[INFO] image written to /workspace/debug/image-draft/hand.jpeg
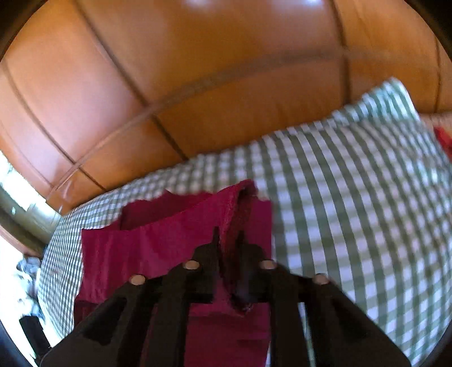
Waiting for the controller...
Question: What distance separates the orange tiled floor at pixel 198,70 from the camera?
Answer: around 23.2cm

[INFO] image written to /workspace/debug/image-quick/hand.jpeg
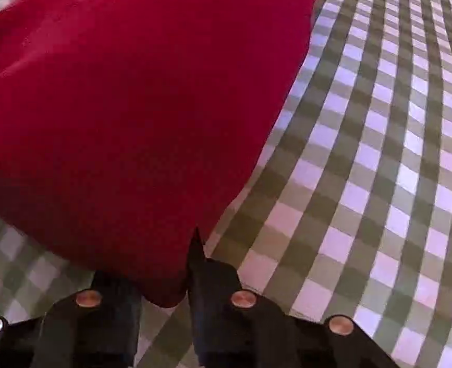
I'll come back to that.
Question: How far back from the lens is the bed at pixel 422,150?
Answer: around 17.0cm

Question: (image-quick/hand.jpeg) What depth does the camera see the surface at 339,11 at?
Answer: around 24.9cm

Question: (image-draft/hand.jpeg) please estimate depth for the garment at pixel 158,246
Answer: around 24.8cm

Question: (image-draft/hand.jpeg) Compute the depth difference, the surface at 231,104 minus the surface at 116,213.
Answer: around -8.6cm

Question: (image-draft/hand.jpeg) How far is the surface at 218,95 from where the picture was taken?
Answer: around 27.0cm

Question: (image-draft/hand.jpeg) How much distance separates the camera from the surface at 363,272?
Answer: around 13.7cm

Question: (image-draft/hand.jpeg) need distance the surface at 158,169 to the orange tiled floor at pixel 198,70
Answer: around 26.7cm

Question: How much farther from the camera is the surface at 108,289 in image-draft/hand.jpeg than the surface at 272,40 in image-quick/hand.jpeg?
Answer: 6.3cm

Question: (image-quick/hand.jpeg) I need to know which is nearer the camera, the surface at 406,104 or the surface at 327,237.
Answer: the surface at 327,237

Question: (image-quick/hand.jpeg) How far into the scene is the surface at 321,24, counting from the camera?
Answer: around 23.5cm

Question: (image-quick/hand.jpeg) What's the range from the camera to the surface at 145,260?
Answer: around 9.9cm

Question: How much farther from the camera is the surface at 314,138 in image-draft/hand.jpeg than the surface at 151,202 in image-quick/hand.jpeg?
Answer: 16.5cm

